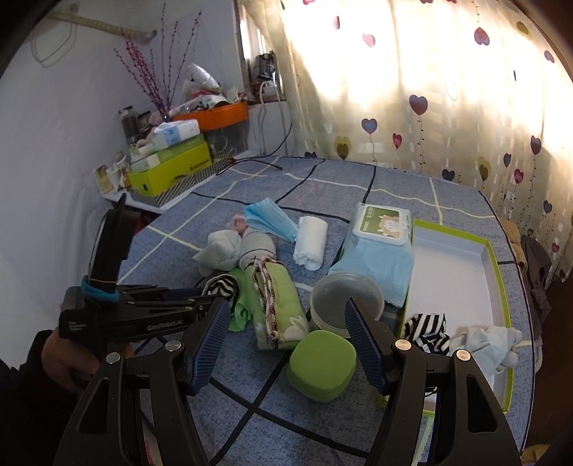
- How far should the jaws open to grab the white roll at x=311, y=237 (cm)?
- 4.2 cm
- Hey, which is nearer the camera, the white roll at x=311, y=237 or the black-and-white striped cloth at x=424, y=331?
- the black-and-white striped cloth
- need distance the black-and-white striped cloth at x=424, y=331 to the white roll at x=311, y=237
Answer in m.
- 0.201 m
